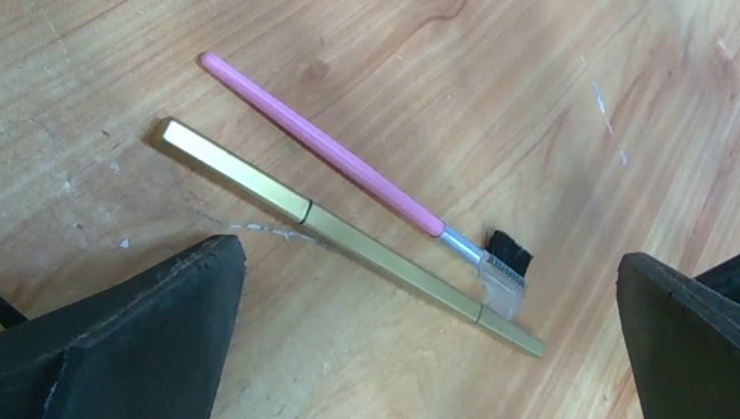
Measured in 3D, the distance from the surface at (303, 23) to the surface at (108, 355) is 10.5 centimetres.
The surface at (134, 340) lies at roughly 10.0 centimetres from the camera.
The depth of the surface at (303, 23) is 17.1 centimetres.
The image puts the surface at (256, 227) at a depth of 16.3 centimetres.
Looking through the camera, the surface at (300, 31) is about 17.0 centimetres away.
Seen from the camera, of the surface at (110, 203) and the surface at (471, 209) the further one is the surface at (471, 209).
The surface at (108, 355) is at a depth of 9.3 centimetres.
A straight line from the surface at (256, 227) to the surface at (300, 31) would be 5.2 centimetres long.
